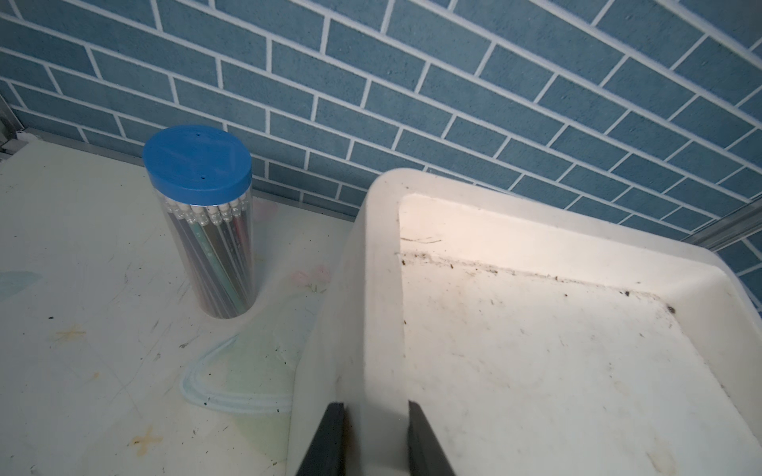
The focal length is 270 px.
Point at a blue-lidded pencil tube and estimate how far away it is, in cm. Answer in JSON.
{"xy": [197, 161], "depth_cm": 19.1}
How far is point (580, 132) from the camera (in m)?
0.374
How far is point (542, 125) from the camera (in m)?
0.368
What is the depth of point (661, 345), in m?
0.175
